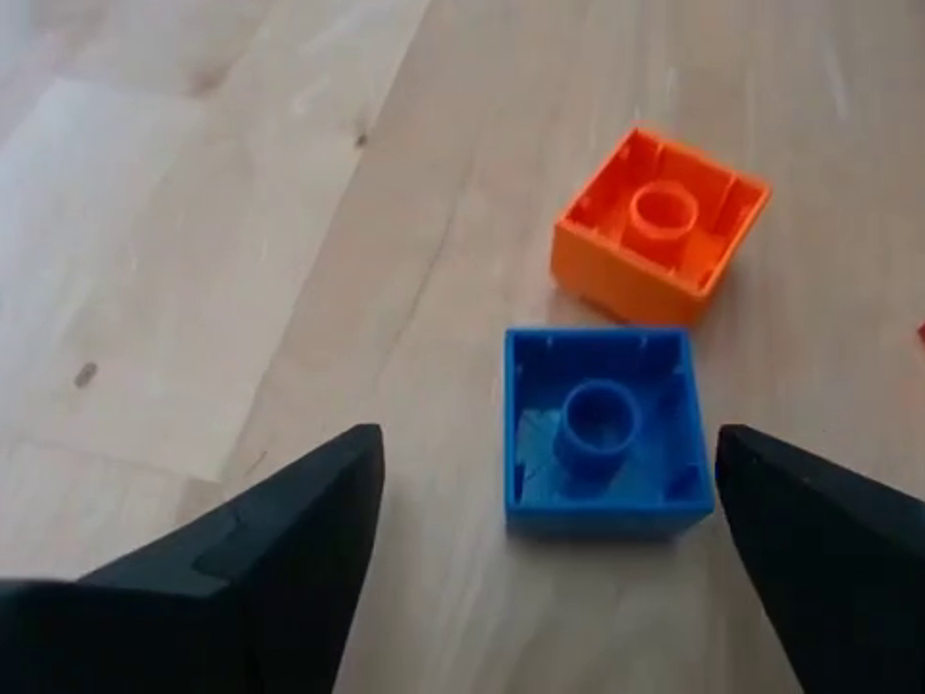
Input: Robot, how far forward along the gripper's pointing direction is the orange block at (661, 220) from your fingertips (inches)?
Output: about 1.3 inches
Input: How far away is the blue block at (609, 425) from the hand's fingertips (inches)?
Output: about 0.5 inches
Input: From the wrist camera, does the orange block at (661, 220) show up left or right of the gripper?
Output: right
